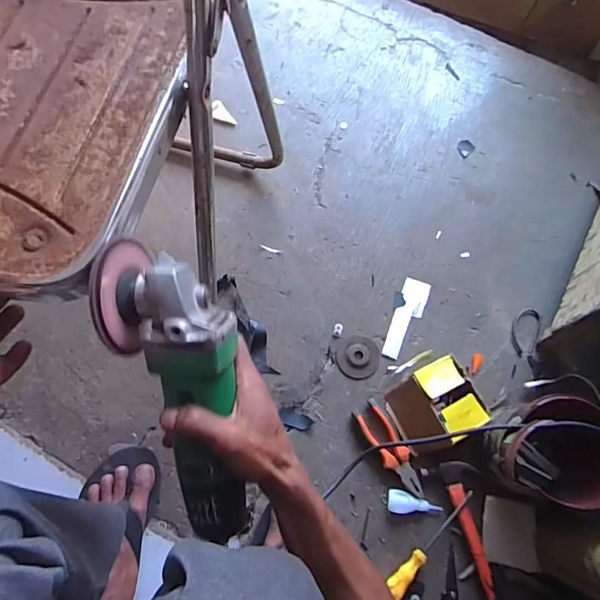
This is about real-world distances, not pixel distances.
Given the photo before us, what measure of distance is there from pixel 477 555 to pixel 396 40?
1.02 metres

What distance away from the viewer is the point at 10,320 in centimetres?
38.3

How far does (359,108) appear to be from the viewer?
0.89 meters

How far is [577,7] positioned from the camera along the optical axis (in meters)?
1.00

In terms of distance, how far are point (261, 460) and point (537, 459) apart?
1.716 feet

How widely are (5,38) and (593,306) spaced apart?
76.7 centimetres

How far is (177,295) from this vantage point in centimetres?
32.6

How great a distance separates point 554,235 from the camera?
771 millimetres

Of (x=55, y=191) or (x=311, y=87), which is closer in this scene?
(x=55, y=191)

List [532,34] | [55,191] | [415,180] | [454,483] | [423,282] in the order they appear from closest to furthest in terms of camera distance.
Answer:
[55,191] → [454,483] → [423,282] → [415,180] → [532,34]

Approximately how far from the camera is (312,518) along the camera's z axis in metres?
0.37

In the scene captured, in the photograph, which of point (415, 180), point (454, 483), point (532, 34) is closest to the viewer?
point (454, 483)

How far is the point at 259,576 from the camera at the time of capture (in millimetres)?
264

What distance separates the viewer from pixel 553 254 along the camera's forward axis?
2.530 feet

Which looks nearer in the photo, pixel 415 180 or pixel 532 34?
pixel 415 180

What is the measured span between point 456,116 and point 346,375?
595 millimetres

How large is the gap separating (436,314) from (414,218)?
0.19 metres

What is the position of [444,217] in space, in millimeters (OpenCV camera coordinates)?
(280, -160, 816)

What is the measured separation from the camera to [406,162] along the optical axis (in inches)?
33.44

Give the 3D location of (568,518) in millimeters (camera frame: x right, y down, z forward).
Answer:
(357, 291, 559)

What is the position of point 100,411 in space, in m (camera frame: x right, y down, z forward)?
(-0.328, 0.183, 0.691)

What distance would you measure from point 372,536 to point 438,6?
127.7 cm
